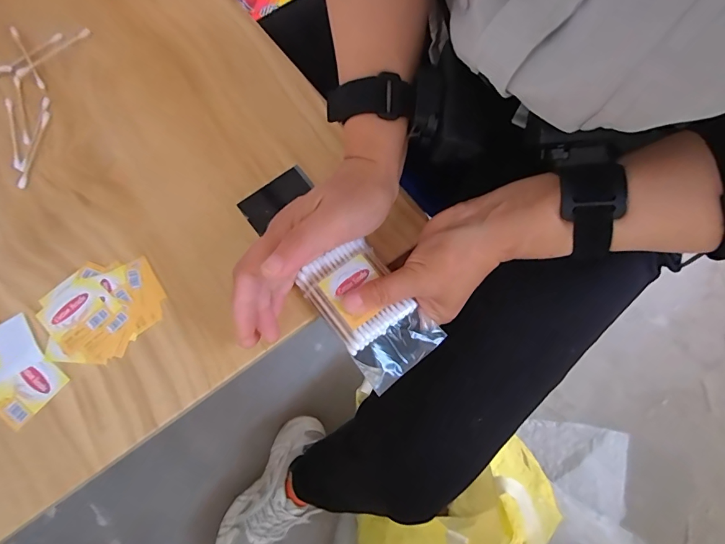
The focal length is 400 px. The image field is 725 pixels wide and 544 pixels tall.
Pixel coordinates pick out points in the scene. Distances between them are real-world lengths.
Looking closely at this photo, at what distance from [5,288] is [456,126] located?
33.9cm

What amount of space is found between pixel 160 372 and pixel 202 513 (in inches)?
23.90

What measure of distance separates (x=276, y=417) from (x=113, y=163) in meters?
0.589

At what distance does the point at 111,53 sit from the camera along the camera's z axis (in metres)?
0.377

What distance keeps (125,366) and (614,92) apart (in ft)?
1.074

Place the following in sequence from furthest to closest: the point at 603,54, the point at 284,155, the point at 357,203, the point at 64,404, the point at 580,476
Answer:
the point at 580,476 > the point at 284,155 > the point at 64,404 > the point at 357,203 > the point at 603,54

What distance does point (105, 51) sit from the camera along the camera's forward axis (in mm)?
377

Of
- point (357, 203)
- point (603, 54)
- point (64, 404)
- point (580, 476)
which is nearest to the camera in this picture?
point (603, 54)

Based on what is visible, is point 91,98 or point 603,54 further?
point 91,98

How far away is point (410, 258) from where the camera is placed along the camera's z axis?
0.899 feet

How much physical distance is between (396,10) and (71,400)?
12.99 inches

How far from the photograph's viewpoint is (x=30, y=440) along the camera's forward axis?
269 mm

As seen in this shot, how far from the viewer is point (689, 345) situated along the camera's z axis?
2.728 feet

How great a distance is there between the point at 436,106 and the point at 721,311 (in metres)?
0.975

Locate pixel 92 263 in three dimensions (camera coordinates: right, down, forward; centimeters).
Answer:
(-19.9, -0.6, 30.7)

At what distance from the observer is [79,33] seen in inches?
14.92

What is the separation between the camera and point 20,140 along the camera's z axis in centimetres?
33.9

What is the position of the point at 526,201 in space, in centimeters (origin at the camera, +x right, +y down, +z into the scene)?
(10.5, -4.5, 25.5)

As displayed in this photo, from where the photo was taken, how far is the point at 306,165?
13.19 inches

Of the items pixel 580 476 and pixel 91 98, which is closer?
pixel 91 98

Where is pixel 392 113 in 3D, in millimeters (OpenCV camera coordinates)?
(20, -101, 262)

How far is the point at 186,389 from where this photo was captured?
280 millimetres

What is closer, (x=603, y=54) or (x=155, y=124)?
(x=603, y=54)
